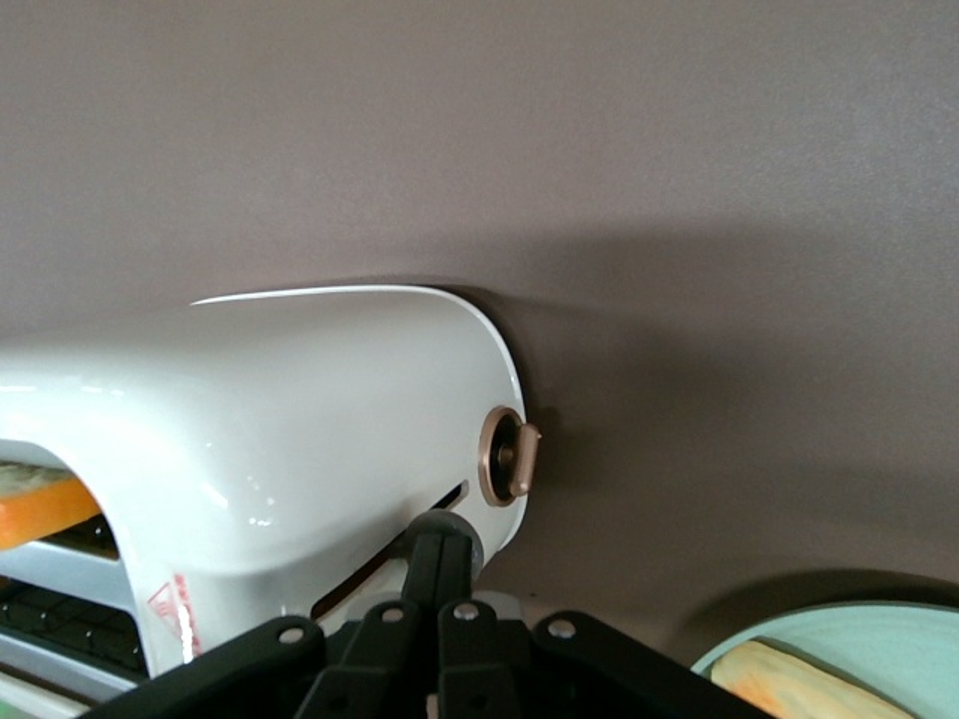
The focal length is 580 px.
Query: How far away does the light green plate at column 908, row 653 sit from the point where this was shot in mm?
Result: About 217 millimeters.
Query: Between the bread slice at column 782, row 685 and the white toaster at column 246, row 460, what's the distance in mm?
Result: Looks like 211 millimeters.
